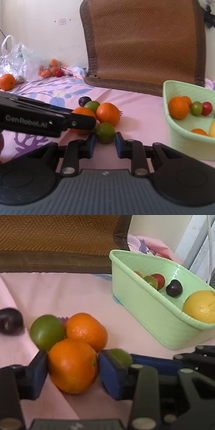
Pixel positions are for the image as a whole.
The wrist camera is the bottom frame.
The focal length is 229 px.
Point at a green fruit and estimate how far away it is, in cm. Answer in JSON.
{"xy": [47, 331], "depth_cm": 17.7}
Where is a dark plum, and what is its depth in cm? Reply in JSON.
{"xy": [7, 321], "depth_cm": 18.1}
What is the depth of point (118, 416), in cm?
15.4
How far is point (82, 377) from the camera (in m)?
0.139
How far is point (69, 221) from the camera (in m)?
0.383
